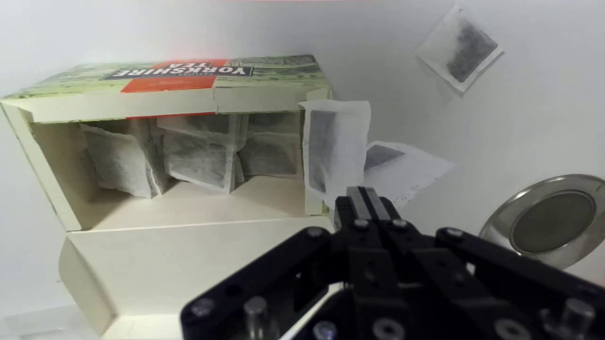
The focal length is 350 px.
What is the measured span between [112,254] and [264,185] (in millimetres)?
158

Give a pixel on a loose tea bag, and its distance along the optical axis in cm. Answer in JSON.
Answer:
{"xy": [461, 52], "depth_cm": 36.9}

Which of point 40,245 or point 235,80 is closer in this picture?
point 235,80

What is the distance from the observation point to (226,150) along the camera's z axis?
13.34 inches

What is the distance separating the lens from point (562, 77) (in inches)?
15.39

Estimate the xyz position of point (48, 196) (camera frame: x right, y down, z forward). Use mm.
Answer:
(-213, 20, 290)

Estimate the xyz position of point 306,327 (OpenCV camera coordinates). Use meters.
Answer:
(0.001, 0.039, 0.087)

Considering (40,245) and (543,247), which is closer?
(40,245)

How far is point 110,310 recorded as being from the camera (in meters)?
0.372

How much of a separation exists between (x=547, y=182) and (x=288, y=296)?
490 mm

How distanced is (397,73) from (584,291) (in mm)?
315

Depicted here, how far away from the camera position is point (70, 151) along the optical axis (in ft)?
1.055

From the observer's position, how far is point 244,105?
0.844 ft

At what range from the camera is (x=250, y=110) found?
0.259 m

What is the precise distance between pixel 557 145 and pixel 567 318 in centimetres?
43.1

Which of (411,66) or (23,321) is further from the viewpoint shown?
(23,321)

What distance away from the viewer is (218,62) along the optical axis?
13.26 inches

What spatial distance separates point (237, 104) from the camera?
0.257m
